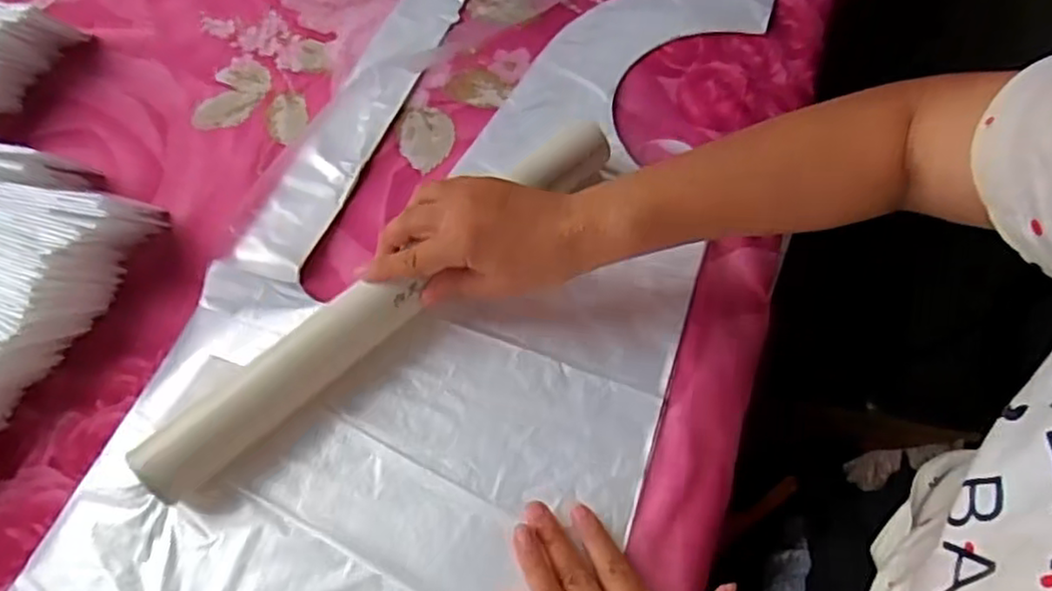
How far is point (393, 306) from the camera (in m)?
0.42
